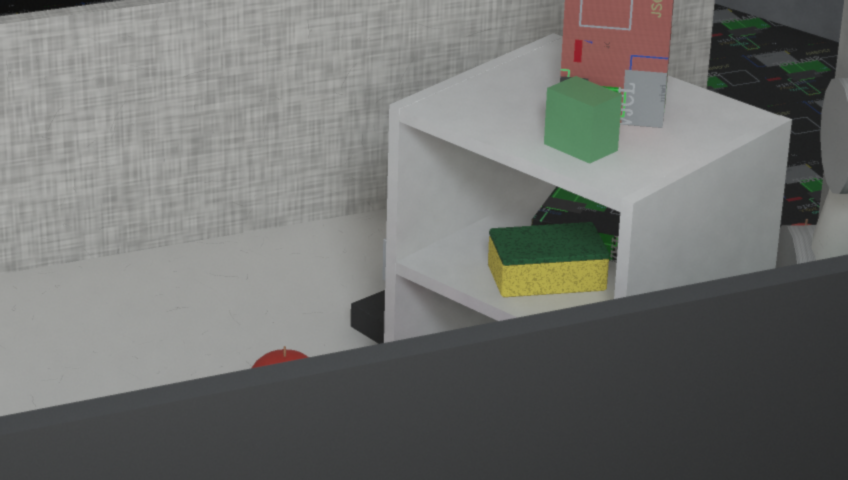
Along the viewing direction, how far away is the block at (582,119), in metres? Leave out the unit.

2.03

What is the distance between the sponge at (548,259) and the point at (391,329), measured point to point, in metres? Leave out the unit.

0.19

How long would a straight line from the point at (375,309) to the block at (582,119) be, in metres? Leave out the unit.

0.46

depth from camera for the sponge at (548,259)
[metres] Leave out the unit.

2.14

Give the depth of the point at (493,388) relative to the camera. [metres] Leave out the unit.

1.49

Pick the nearer of the point at (437,12) and the point at (520,166).

point at (520,166)

Guess how far the point at (375,309) is from the lens. [metres] Leave out the unit.

2.41

The point at (457,327) is how far from the point at (129,264), in metres? Leave out the unit.

0.42

